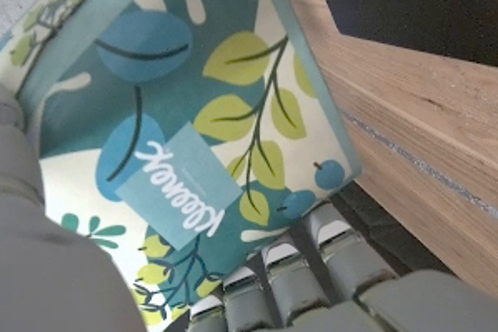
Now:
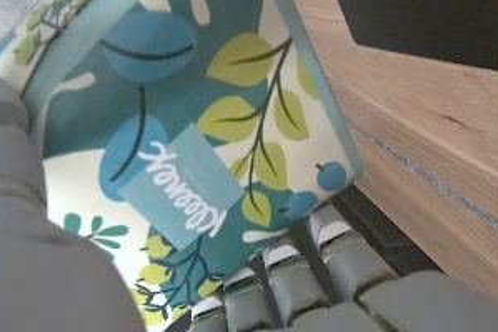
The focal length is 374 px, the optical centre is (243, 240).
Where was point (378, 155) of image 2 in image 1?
[361, 137]
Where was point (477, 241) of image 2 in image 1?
[456, 216]
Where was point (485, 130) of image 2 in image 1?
[463, 112]
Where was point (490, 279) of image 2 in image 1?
[469, 252]
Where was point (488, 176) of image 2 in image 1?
[466, 155]
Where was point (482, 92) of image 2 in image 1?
[459, 76]
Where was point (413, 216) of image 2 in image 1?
[396, 195]
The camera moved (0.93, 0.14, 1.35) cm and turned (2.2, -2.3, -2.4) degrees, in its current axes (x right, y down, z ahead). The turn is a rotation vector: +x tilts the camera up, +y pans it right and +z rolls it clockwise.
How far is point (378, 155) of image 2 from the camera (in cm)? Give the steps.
Match in image 1: (361, 137)
Lens distortion: small, but non-square pixels can throw off triangulation
Depth ~ 64.3 cm
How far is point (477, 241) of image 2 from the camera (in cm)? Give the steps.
Match in image 1: (456, 216)
Lens distortion: small
Corrected for the turn = (456, 216) rotated by (-2.2, 2.3, 2.4) degrees = (477, 239)
Disparity in y = 239 - 241 = -2 px, too small to triangulate
Depth ~ 48.4 cm
